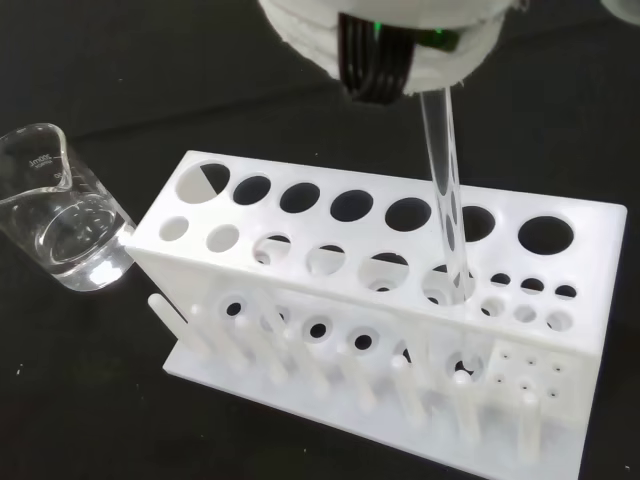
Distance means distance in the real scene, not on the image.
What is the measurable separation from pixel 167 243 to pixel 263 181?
0.198 ft

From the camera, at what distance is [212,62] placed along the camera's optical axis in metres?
0.55

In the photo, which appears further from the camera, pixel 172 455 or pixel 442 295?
pixel 172 455

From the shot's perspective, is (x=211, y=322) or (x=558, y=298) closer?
(x=558, y=298)

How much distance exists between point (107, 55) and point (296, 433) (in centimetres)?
44.5

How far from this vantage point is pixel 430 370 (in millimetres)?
298

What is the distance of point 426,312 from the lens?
248 millimetres

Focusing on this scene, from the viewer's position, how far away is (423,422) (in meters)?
0.31

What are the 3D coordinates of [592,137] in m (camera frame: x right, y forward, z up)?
(0.173, 0.395, 0.066)

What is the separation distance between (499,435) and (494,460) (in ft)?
0.04

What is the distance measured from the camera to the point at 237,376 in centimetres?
35.3

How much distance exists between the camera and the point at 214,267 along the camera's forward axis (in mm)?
293

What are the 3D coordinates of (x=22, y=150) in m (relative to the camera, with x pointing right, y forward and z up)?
(-0.196, 0.402, 0.059)

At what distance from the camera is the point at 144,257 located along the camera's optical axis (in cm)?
31.9

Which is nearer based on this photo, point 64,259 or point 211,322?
point 211,322

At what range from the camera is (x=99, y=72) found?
59.1 cm

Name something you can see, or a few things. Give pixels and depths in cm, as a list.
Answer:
- rack [380,301]: 25.6 cm

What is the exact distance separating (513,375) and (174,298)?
7.45 inches
